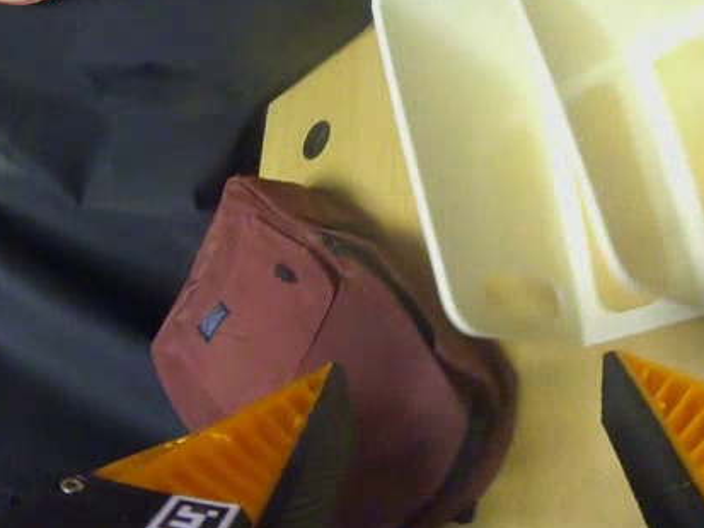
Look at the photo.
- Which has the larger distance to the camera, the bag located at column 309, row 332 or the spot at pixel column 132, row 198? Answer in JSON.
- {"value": "spot at pixel column 132, row 198"}
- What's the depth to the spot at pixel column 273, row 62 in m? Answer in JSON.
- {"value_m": 0.680}
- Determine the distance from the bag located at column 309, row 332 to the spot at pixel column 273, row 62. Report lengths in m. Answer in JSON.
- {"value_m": 0.443}
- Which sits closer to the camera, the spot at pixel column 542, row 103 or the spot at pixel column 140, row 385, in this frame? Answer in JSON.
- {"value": "spot at pixel column 542, row 103"}
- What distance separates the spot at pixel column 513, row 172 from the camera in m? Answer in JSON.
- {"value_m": 0.332}
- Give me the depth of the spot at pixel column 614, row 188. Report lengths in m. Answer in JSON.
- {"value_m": 0.329}
